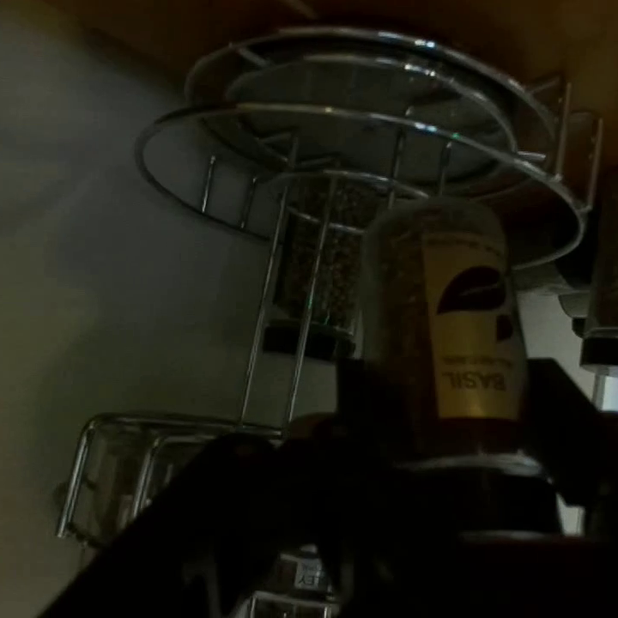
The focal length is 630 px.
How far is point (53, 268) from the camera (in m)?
0.274
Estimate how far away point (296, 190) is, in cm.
30.4
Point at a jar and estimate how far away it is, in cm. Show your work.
Pixel: (445, 353)
Opposite edges: (364, 333), (520, 326)
Span in the image = sqrt((520 - 364)^2 + (333 - 326)^2) = 156 px
Physical span ≈ 3.8 cm
Distance from the camera = focal length * physical span / span in the image = 630 * 3.8 / 156 = 15.3 cm
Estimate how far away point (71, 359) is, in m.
0.283
